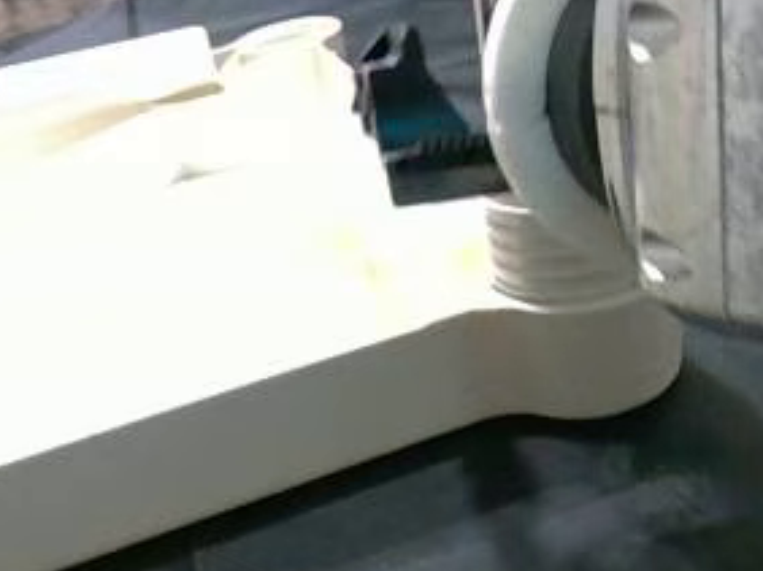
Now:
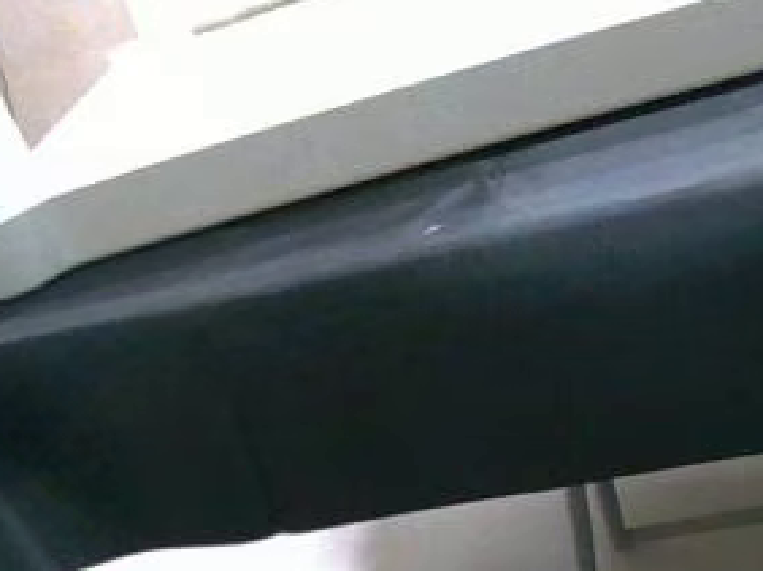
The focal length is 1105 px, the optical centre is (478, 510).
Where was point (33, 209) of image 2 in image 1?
out of view
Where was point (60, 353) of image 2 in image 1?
out of view
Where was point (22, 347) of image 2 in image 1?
out of view
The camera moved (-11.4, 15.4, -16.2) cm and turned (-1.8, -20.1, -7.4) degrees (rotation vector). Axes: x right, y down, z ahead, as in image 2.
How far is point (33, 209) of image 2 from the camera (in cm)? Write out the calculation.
In image 1: out of view, so can't triangulate
Estimated depth ≈ 46.7 cm
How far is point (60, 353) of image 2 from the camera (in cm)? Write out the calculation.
In image 1: out of view, so can't triangulate
Estimated depth ≈ 43.8 cm
